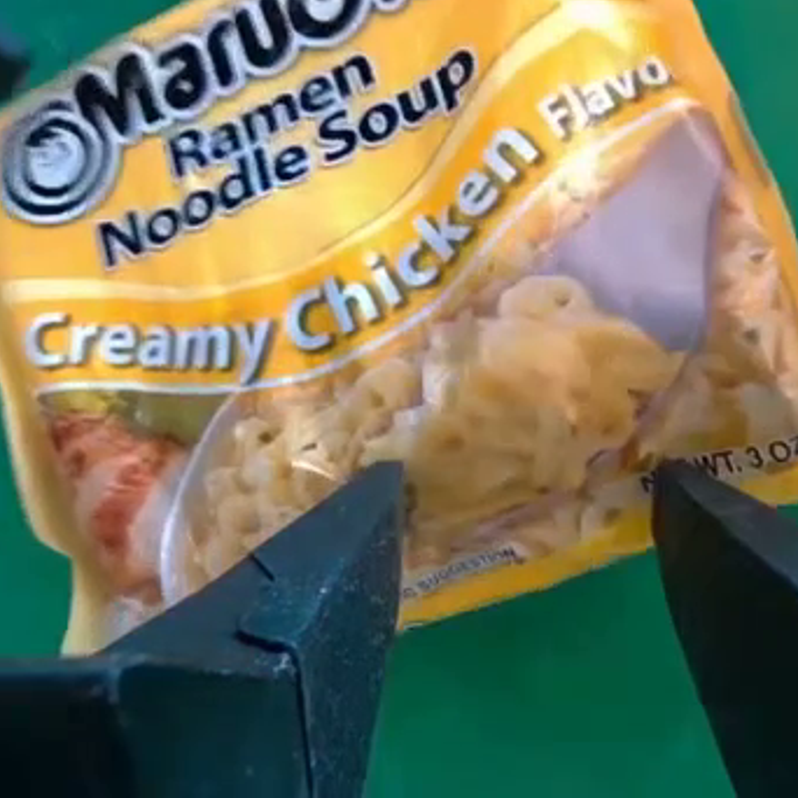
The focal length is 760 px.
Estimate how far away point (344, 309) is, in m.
0.115
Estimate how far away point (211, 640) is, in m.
0.060
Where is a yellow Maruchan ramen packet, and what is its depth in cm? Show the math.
Location: (372, 227)
Edge pixels: (3, 394), (766, 168)
Apparent size = √((766 − 3)² + (394 − 168)²) = 796 px
Real size ≈ 12.7 cm
Distance from the camera = focal length × real size ÷ apparent size = 760 × 12.7 ÷ 796 = 12.1 cm
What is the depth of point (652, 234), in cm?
10.7
